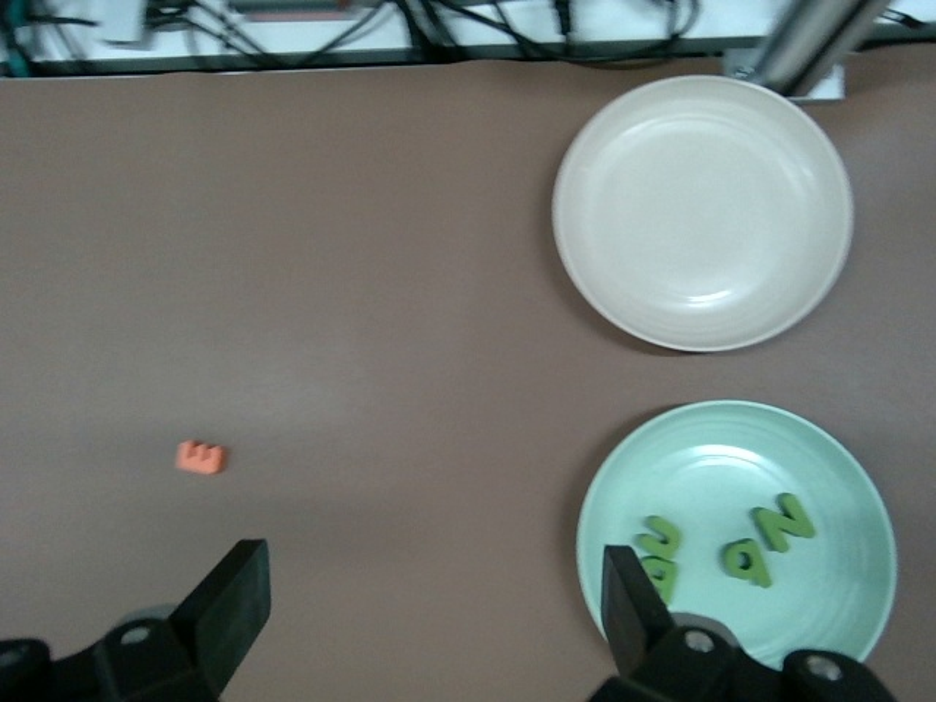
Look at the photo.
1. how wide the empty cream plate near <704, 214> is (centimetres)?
20.4 cm
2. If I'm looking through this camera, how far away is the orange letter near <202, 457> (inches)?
16.8 in
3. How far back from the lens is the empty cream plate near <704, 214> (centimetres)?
41.1 cm
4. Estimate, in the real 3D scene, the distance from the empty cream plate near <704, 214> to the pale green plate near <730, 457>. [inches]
6.9 in
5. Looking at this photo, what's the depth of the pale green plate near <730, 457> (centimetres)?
39.0 cm
